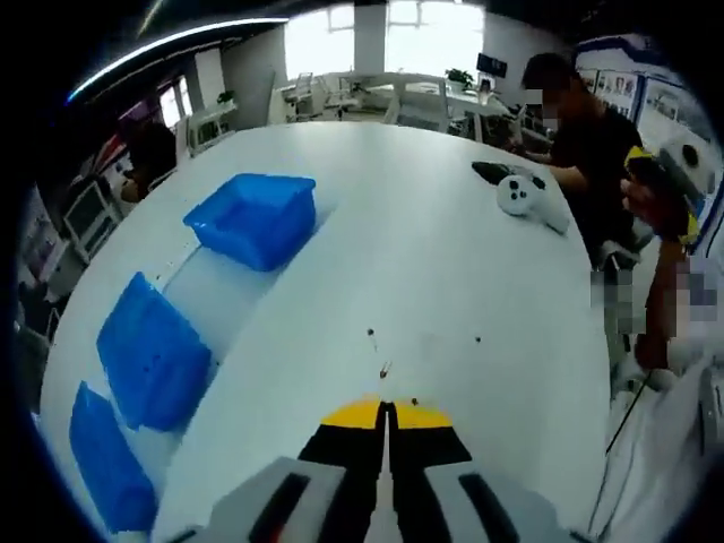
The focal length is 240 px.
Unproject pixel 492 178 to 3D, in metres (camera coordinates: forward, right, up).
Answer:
(0.374, 0.211, 0.219)

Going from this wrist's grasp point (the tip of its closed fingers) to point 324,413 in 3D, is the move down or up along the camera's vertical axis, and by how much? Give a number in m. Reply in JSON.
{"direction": "down", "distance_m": 0.041}

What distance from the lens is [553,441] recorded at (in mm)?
139

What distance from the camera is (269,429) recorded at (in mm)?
154

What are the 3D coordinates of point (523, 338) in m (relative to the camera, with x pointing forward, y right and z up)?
(0.201, 0.140, -0.043)

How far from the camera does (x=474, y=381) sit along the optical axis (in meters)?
0.18

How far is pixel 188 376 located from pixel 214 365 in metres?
0.03

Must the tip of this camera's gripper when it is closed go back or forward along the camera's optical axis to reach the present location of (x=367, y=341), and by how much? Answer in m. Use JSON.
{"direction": "forward", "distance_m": 0.078}

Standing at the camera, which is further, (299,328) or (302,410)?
(299,328)

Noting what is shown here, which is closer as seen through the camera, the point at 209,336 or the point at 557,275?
the point at 209,336

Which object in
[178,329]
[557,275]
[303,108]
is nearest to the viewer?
[178,329]

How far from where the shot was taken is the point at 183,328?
14.8 cm

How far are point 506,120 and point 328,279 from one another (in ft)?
7.45

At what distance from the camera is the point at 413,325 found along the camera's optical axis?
0.21 meters

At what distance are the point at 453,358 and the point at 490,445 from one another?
83 millimetres

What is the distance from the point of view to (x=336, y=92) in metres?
2.91

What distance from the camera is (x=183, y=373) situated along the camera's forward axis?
14.9 centimetres

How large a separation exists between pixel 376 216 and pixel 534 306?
8.76 inches

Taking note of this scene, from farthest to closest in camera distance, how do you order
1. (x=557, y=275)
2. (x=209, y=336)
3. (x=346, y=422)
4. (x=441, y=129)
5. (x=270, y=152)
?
(x=441, y=129)
(x=270, y=152)
(x=557, y=275)
(x=209, y=336)
(x=346, y=422)

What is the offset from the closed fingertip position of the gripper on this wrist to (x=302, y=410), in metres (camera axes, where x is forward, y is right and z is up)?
(0.042, -0.059, -0.040)

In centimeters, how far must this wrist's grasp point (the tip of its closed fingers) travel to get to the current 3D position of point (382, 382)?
6.0

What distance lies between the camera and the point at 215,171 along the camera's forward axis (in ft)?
1.47

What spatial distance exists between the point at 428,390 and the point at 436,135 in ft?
2.09

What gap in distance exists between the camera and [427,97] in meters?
1.30

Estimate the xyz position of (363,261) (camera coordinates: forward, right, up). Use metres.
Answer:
(0.254, -0.018, 0.035)

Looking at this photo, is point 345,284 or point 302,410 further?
point 345,284

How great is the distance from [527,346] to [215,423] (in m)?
0.30
